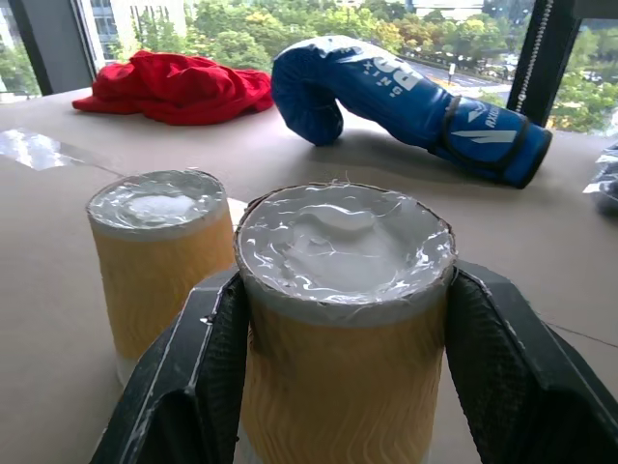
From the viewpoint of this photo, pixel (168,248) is 13.3 cm away.
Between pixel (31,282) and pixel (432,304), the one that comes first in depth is pixel (432,304).
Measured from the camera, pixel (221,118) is 49.3 cm away.
